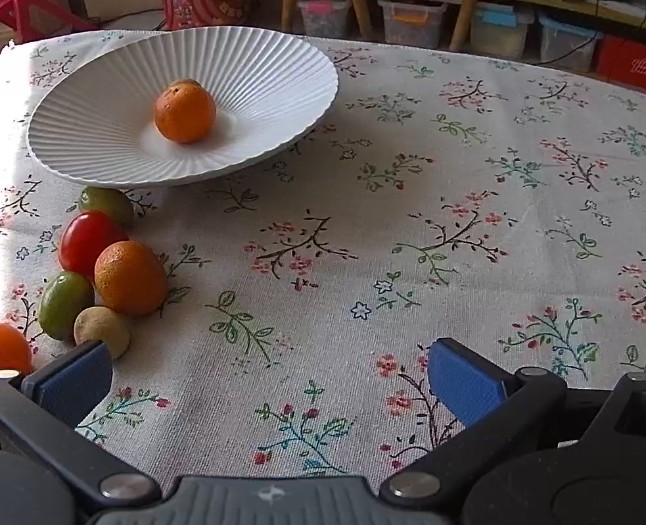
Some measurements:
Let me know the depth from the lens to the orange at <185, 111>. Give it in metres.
Relative to the camera, the orange at <185, 111> sits at a depth of 0.294 m.
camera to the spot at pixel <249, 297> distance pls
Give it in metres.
The spot at pixel <249, 297> lies at roughly 0.231 m from the camera.
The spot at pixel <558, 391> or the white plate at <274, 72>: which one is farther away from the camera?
As for the spot at pixel <558, 391> and the white plate at <274, 72>, the farther away is the white plate at <274, 72>.
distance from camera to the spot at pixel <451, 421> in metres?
Judging by eye, the spot at pixel <451, 421> is 0.186 m from the camera.
